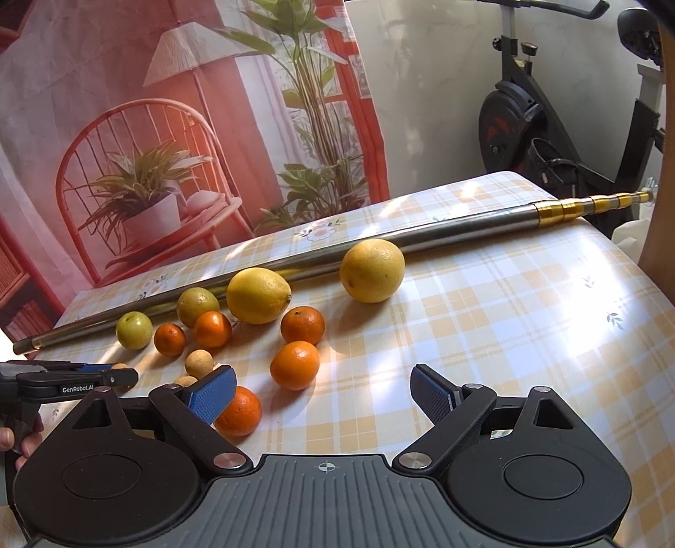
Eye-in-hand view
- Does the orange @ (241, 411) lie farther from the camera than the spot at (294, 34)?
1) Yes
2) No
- 2)
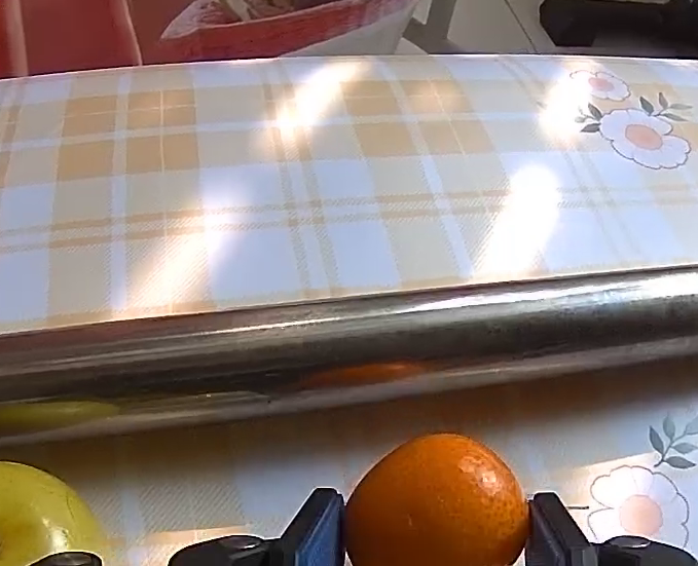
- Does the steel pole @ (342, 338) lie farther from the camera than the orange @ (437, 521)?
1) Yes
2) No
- 1)
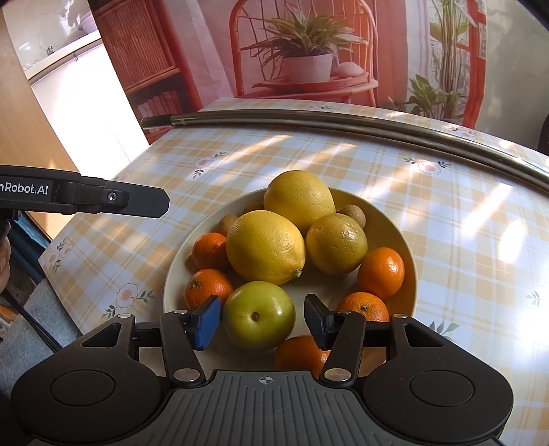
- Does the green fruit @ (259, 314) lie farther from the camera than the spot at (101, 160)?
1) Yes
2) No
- 2)
